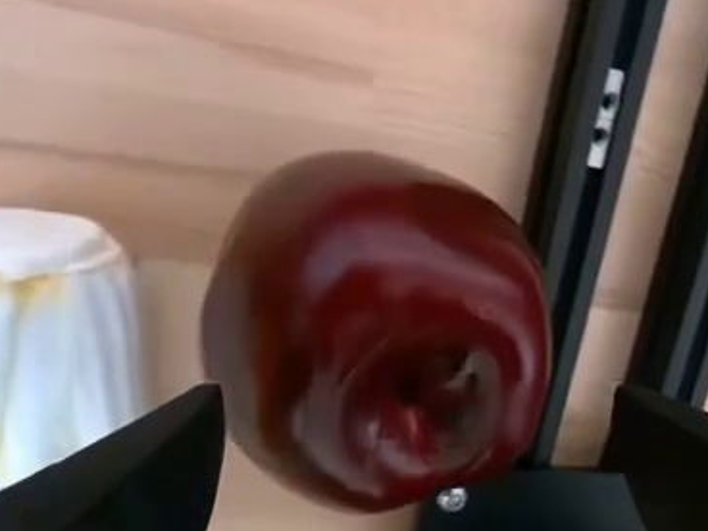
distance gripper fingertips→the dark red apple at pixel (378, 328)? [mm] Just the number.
17
